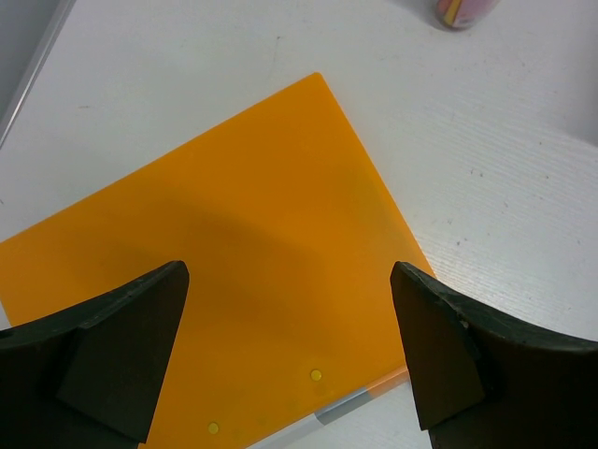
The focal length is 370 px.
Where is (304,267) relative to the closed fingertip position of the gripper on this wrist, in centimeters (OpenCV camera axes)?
(0.8, 1.3, 12.7)

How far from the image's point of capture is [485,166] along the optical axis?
0.954 feet

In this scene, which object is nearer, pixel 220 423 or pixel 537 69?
pixel 220 423

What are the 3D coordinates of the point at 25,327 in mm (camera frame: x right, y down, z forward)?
(-62, 22, 82)

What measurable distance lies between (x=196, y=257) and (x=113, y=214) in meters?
0.078

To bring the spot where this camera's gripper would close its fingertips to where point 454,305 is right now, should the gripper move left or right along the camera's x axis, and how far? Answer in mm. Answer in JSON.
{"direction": "right", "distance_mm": 46}

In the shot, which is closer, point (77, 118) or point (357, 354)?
point (357, 354)

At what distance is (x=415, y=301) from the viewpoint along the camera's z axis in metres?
0.119

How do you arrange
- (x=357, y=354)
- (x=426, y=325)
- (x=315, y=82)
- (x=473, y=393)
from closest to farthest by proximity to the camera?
(x=473, y=393)
(x=426, y=325)
(x=357, y=354)
(x=315, y=82)

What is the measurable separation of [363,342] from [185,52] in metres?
0.277

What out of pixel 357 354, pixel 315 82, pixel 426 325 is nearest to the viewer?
pixel 426 325

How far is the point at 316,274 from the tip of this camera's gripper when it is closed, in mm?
129

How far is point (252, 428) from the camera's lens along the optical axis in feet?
0.876

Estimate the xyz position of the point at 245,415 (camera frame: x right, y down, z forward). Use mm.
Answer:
(-42, 138, 269)

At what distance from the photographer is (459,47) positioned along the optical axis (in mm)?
299

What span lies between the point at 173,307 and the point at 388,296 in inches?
6.93

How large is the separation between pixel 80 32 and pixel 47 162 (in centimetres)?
11.7

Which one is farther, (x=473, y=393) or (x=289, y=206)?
(x=289, y=206)

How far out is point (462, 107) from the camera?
0.295 m

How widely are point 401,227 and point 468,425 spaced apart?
0.203m

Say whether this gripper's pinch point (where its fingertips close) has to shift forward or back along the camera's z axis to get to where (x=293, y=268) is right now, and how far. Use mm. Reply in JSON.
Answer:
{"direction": "forward", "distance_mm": 128}

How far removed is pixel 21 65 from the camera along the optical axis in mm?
315

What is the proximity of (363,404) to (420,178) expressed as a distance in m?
0.182

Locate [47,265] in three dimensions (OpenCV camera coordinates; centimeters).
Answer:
(-20.6, 2.9, 29.3)

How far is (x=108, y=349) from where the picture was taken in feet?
0.298

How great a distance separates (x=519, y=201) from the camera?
0.287 meters

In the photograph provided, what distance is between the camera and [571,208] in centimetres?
28.5
